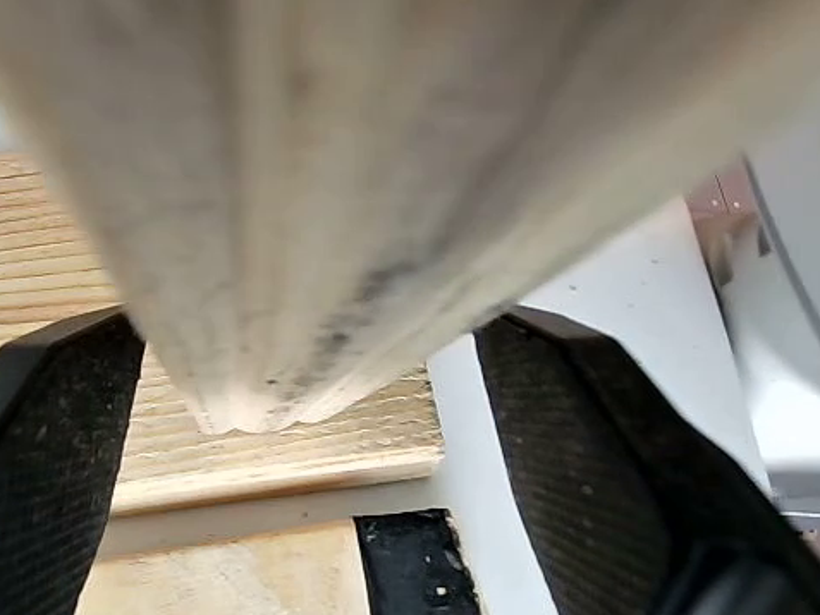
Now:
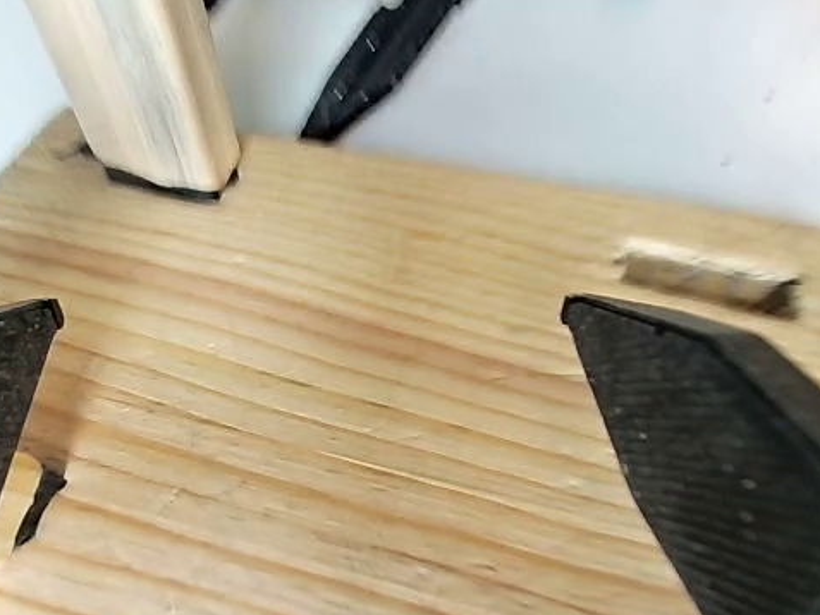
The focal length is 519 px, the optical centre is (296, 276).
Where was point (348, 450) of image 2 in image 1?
hidden
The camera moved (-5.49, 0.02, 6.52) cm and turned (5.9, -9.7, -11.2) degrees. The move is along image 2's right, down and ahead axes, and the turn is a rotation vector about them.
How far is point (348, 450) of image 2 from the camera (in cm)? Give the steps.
Match in image 1: hidden, so can't triangulate
Depth ≈ 10.3 cm
